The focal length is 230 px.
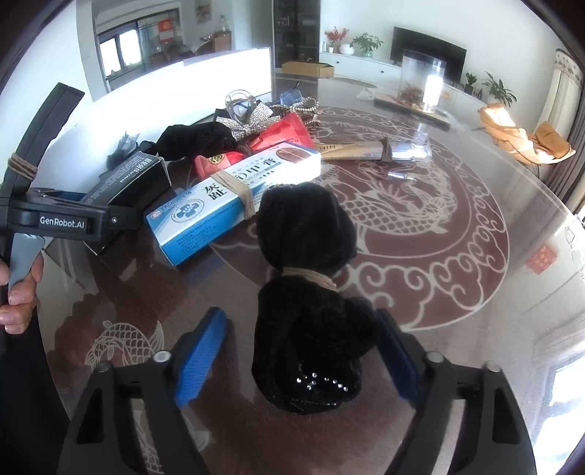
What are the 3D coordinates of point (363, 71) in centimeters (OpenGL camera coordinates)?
(81.2, 218.5, -200.2)

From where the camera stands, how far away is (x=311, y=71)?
2.112 m

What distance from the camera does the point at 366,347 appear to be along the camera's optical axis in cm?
8.8

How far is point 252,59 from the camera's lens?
11.37 inches

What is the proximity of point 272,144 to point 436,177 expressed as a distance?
177mm

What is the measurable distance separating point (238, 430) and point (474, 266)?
198mm

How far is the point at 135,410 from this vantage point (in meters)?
0.084

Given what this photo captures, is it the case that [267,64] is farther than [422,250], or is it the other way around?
[267,64]

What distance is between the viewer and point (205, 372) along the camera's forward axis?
0.082 metres

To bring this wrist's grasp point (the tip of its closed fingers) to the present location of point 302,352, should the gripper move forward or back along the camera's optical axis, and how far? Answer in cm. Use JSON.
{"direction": "back", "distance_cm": 4.2}

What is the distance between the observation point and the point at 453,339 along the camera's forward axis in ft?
0.360

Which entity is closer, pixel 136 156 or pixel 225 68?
pixel 136 156

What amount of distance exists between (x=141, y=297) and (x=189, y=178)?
0.425ft

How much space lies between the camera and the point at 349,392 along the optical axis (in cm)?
8.1

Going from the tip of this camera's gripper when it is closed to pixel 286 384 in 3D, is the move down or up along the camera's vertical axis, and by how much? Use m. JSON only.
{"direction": "down", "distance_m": 0.018}

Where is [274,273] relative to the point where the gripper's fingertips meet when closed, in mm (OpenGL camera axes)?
(-15, 22, -11)

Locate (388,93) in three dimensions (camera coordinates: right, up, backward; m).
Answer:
(0.201, 0.345, -0.375)

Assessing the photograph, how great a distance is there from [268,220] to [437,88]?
1.400 feet

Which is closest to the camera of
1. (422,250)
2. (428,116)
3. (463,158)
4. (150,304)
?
(150,304)

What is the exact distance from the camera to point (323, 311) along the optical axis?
9.0cm

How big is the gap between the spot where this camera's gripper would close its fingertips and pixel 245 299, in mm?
32

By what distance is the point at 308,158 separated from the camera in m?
0.168

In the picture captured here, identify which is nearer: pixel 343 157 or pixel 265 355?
pixel 265 355

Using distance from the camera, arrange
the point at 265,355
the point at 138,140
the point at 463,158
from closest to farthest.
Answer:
1. the point at 265,355
2. the point at 138,140
3. the point at 463,158

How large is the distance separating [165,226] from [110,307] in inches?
3.08

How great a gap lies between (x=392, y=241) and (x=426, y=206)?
0.204ft

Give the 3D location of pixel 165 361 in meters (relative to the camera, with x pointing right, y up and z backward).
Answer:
(-0.049, -0.041, -0.067)
